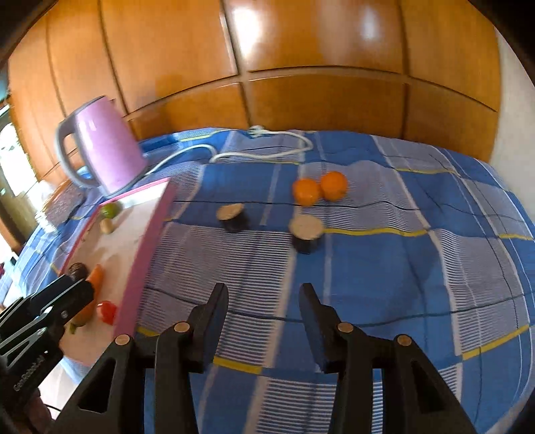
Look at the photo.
The breadth of the smaller orange @ (305, 189) is about 3.5 cm.
The camera is separated from the smaller orange @ (305, 189) by 25.0 cm.
The distance of the smaller orange @ (305, 189) from the green fruit @ (110, 210) is about 34.5 cm.
